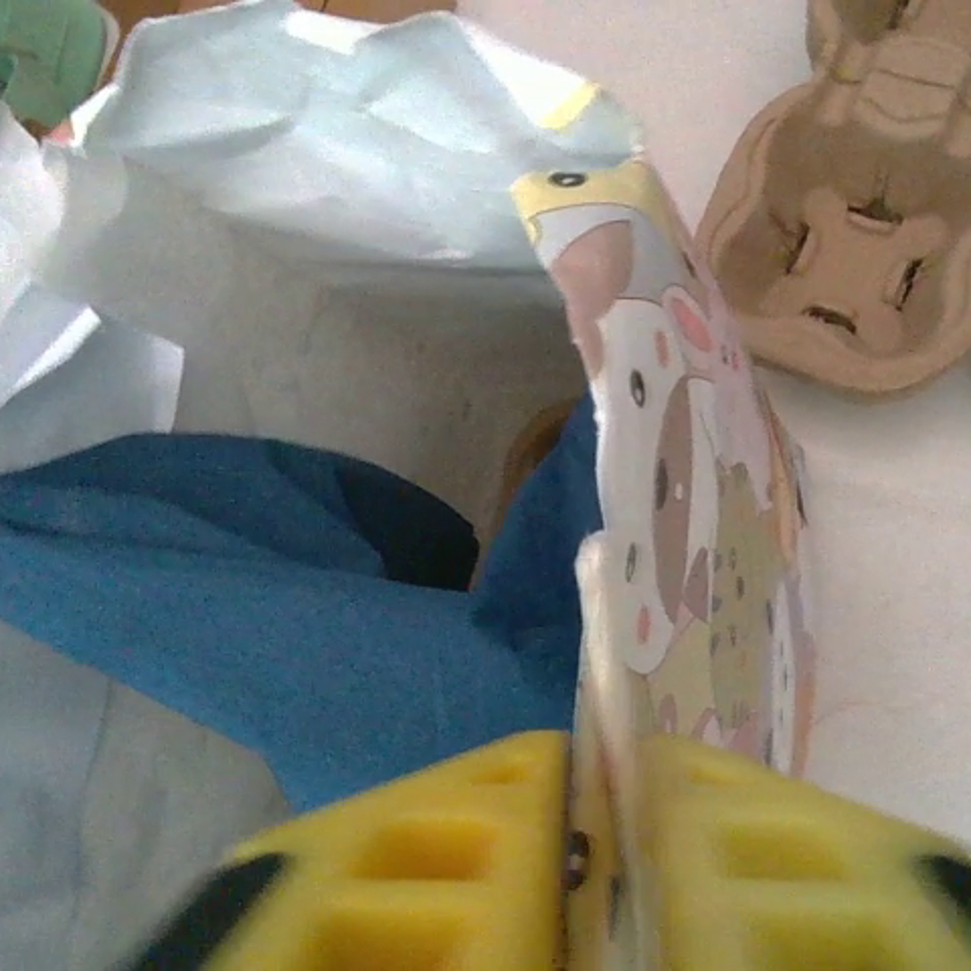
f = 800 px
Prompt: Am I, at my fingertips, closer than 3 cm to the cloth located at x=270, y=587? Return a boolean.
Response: False

